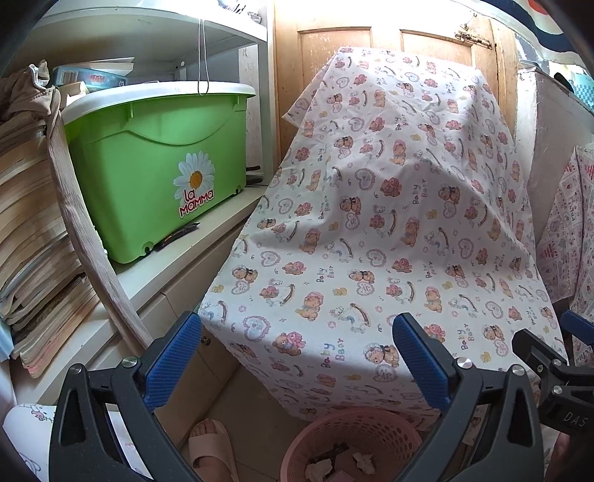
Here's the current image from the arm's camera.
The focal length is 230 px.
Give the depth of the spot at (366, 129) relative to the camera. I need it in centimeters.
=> Its depth is about 35.7 centimeters.
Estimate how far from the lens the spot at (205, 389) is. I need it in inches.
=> I'd estimate 17.5 inches.
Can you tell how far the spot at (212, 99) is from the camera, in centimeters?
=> That's 34.1 centimeters.
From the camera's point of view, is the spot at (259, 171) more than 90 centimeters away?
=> nope
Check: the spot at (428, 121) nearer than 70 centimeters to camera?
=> yep
